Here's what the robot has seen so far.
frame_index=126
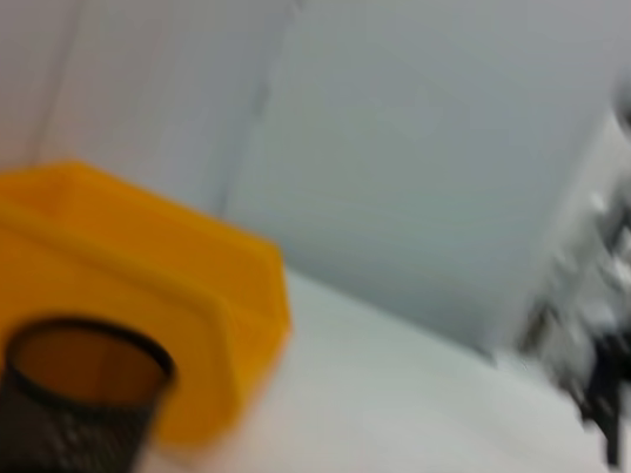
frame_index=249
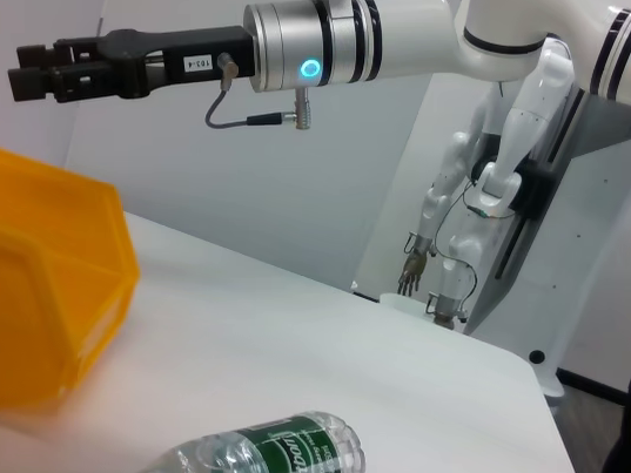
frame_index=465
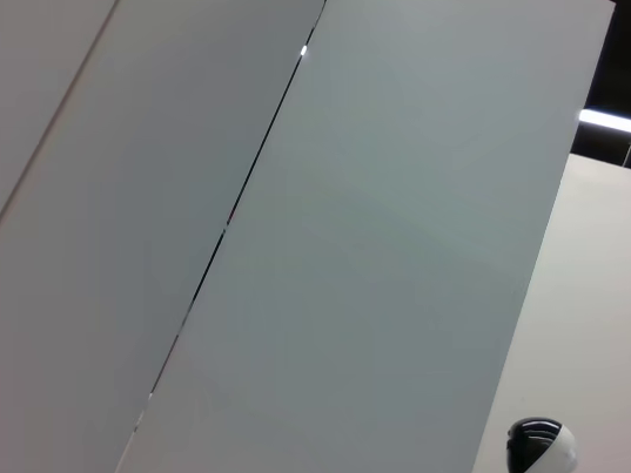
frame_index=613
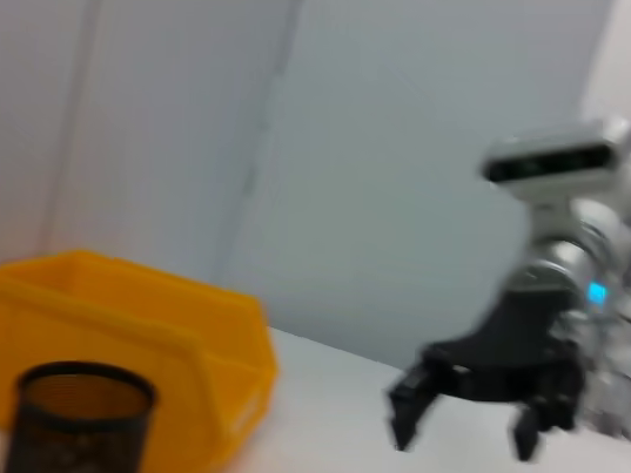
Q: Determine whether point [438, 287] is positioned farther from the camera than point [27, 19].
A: Yes.
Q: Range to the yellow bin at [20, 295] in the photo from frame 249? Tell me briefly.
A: 388 mm or so.
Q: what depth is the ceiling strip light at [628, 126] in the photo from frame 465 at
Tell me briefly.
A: Around 4061 mm.
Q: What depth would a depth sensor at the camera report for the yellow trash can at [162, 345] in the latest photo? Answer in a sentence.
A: That's 496 mm.
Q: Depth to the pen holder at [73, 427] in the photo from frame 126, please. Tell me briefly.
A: 303 mm.
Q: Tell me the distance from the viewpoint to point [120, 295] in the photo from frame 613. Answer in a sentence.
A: That's 629 mm.
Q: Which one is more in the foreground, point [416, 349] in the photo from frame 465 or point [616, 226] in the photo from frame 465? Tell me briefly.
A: Should be point [416, 349] in the photo from frame 465.
